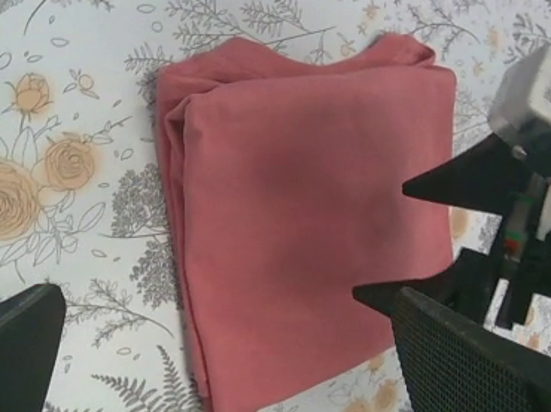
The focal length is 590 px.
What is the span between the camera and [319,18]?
41.2 centimetres

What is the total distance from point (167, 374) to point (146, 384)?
0.049 feet

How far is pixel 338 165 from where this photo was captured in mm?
408

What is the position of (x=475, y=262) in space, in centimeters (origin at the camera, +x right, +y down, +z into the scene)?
(9.3, 2.6, 27.8)

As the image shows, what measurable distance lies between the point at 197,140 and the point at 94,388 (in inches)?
5.86

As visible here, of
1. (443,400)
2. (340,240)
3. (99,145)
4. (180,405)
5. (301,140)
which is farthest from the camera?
(340,240)

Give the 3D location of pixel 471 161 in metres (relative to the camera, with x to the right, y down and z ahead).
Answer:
(0.119, -0.027, 0.369)

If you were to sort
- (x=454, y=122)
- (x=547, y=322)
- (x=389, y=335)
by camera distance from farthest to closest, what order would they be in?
(x=547, y=322) → (x=454, y=122) → (x=389, y=335)

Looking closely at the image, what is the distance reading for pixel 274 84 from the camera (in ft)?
1.17

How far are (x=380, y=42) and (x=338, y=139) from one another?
3.80 inches

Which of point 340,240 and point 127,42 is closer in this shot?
point 127,42

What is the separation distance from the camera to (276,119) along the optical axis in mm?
364

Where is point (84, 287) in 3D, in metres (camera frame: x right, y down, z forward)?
(-0.103, 0.044, 0.306)

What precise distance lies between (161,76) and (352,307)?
0.673 feet

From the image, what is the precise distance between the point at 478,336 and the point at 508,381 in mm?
21

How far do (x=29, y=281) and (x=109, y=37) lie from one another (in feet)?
0.44

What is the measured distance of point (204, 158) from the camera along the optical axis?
0.33 m

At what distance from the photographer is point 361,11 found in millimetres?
440

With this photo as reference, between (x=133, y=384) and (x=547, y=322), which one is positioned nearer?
(x=133, y=384)

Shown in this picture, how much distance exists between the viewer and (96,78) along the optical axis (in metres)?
0.30

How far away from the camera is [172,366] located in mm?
347

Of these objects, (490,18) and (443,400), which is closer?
(443,400)

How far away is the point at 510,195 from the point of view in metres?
0.38
